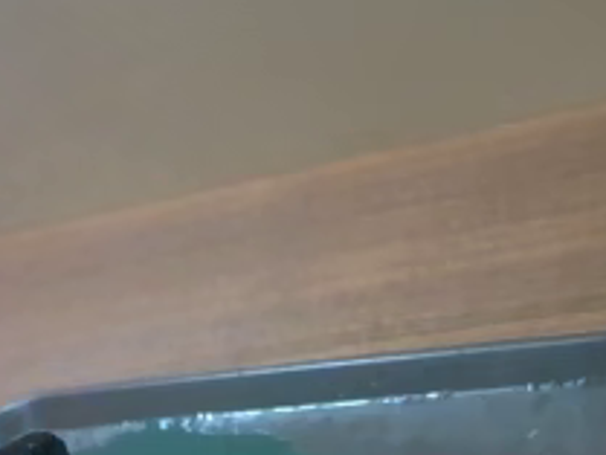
Q: I want to know how far the point at (274,401) is from the camera.
A: 18.3 inches
Q: Which is further into the scene, the point at (297,262) or the point at (204,236)?
A: The point at (204,236)
Q: Farther one, the point at (216,30) or the point at (427,369)?
A: The point at (216,30)
Q: How far is the point at (439,18) from where the picture was taken?
A: 24.0 inches
